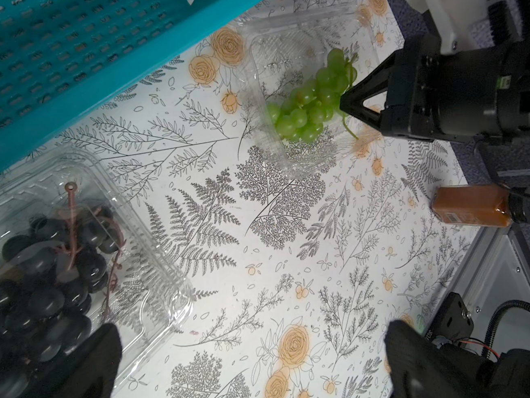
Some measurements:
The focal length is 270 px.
Centering the tool tip on the teal basket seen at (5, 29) calls for a sideways translation of 179 millimetres to the left.
To reach the small bottle, the hand has to go right.
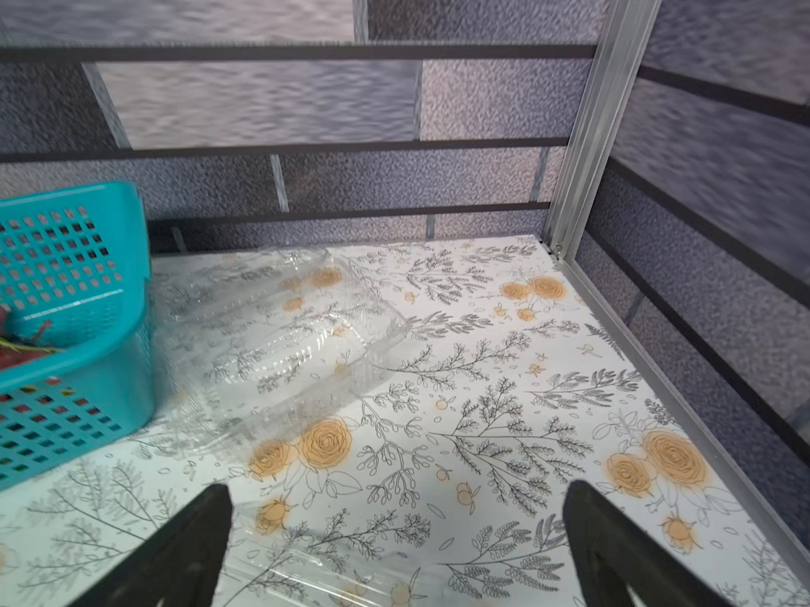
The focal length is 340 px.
Centering the tool tip on the teal basket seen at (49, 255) calls for a sideways translation of 357 millimetres to the left.
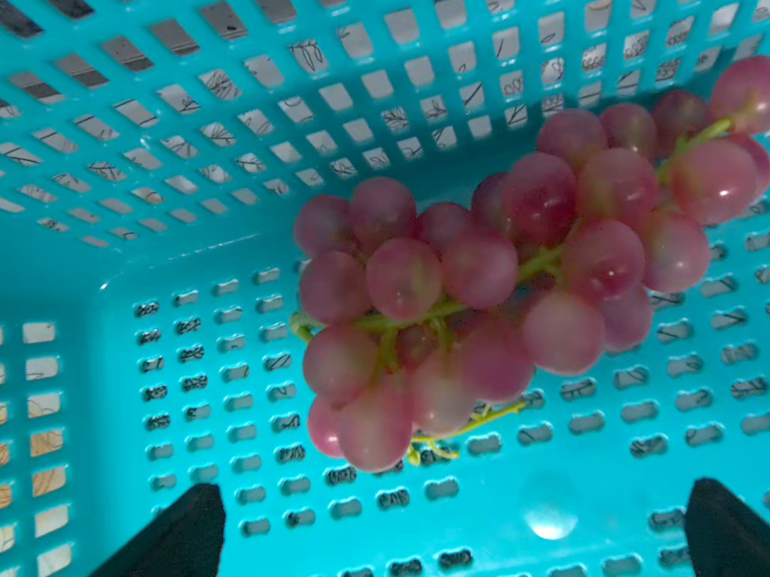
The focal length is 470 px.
Centering the tool tip on the teal basket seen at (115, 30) calls for a sideways translation of 66 millimetres to the left.
